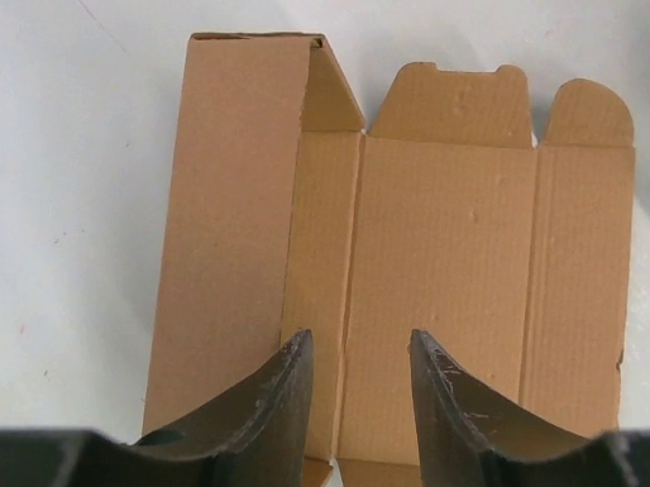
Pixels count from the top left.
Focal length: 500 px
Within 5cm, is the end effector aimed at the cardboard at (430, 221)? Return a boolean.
False
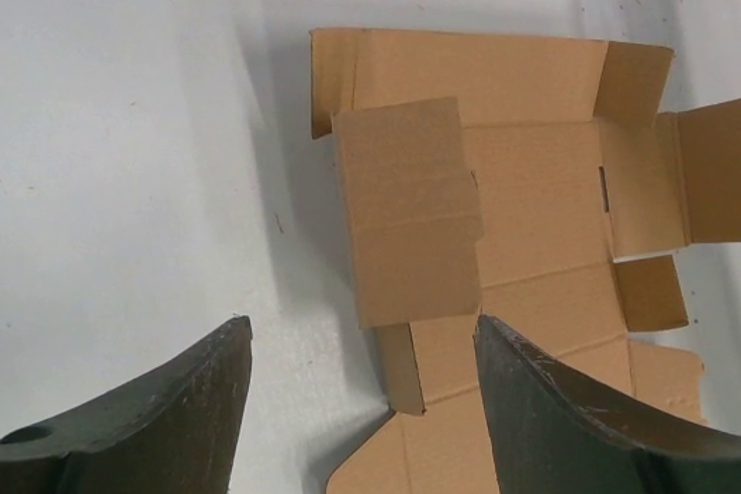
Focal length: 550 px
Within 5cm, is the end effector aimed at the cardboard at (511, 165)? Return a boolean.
False
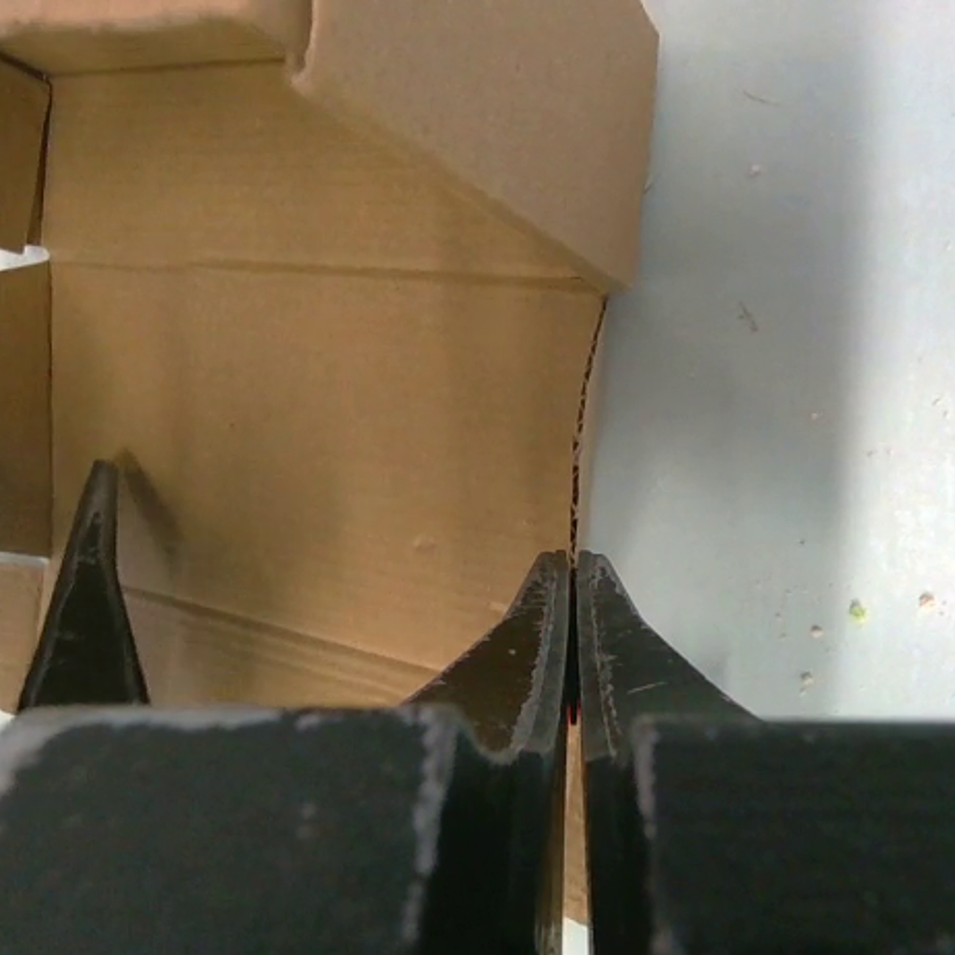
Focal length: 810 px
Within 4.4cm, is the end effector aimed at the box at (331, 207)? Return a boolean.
False
